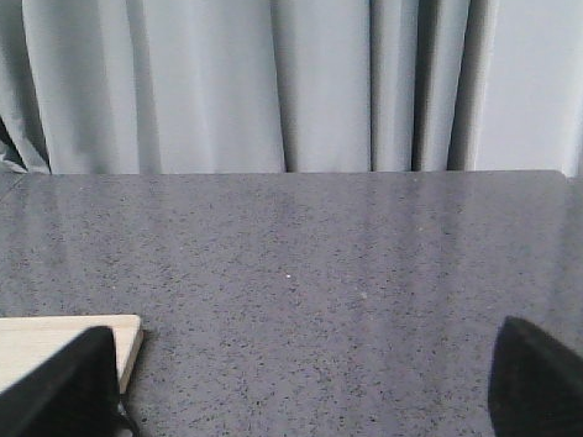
What is the depth value of pixel (79,17)? 70.1 centimetres
Depth reading at pixel (79,322)? 46.8 centimetres
How far off is pixel (570,369) from whoever took this picture? 9.3 centimetres
Is pixel (500,354) more distant from the camera than 20 centimetres? No
How far does pixel (570,369) sit from pixel (79,17)? 71.9 centimetres
